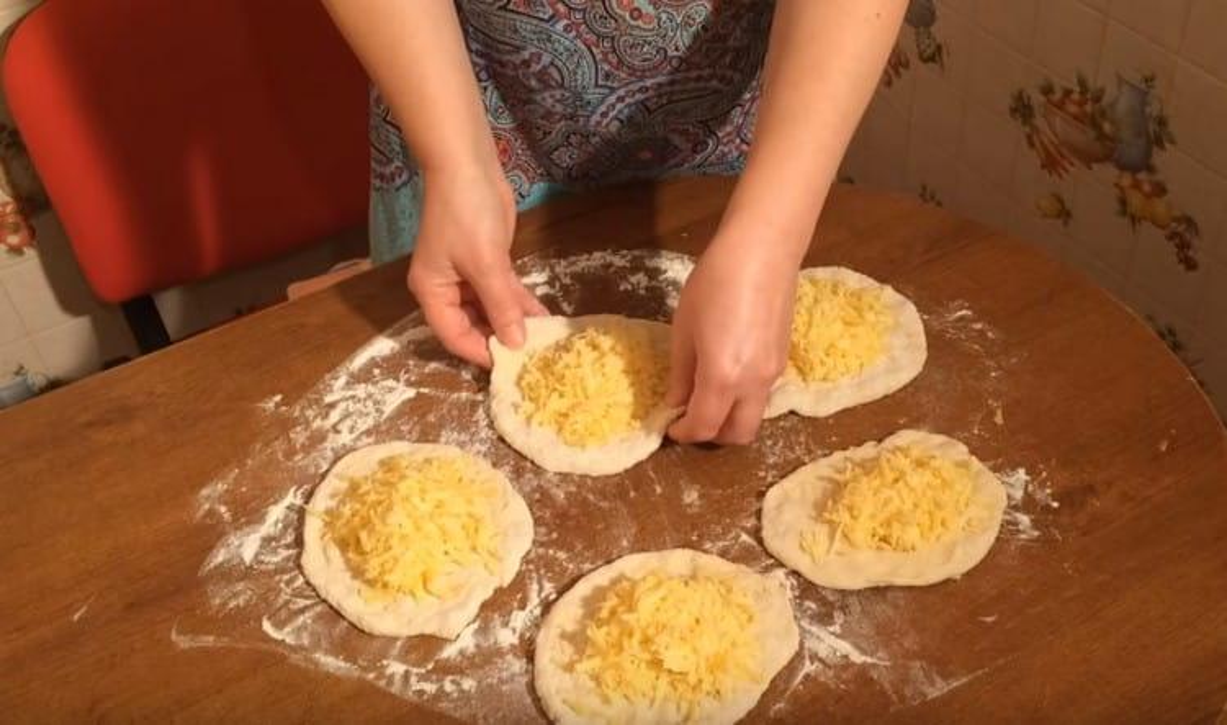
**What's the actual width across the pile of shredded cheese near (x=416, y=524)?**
~3.7 in

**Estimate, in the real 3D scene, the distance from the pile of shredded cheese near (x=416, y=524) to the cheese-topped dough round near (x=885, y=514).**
~10.3 in

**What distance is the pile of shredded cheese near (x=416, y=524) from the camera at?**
~38.7 in

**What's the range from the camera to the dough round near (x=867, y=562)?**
~37.9 in

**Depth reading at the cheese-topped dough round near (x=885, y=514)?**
~38.3 in

